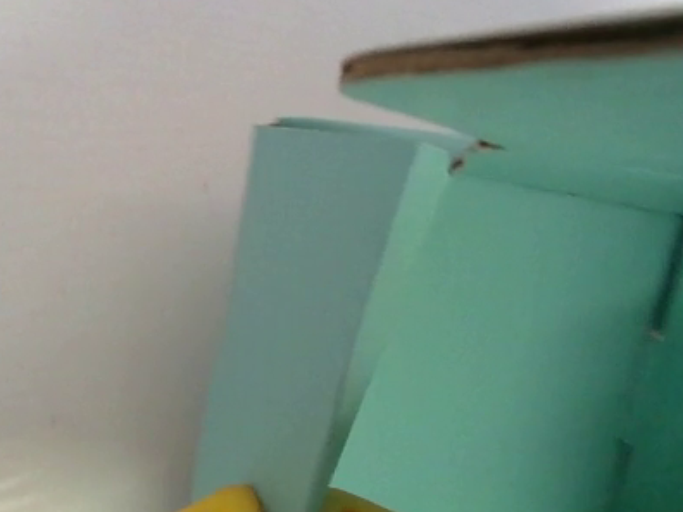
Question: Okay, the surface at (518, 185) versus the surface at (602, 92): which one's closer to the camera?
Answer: The surface at (602, 92)

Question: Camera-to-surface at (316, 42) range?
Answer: 5.9 in

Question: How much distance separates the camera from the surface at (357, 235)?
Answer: 2.9 in

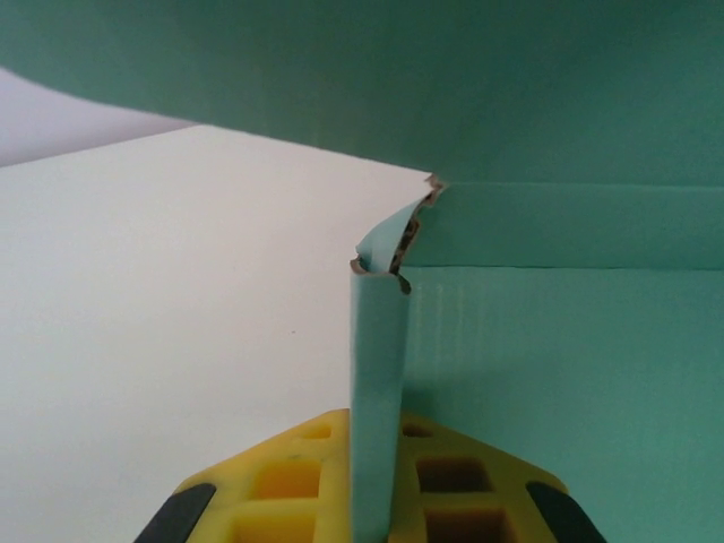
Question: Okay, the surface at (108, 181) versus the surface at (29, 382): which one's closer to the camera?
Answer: The surface at (29, 382)

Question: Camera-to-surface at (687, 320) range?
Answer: 5.7 in

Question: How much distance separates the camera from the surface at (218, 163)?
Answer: 14.4 in

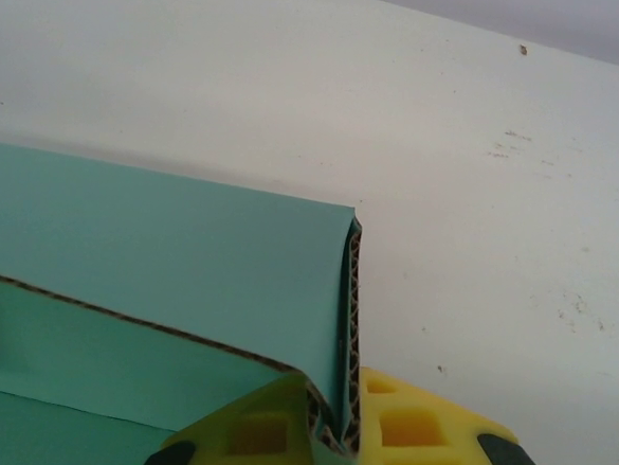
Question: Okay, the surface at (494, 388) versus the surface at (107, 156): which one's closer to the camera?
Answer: The surface at (494, 388)

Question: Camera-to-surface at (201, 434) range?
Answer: 2.7 in

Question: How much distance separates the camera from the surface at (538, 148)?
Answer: 11.8 in

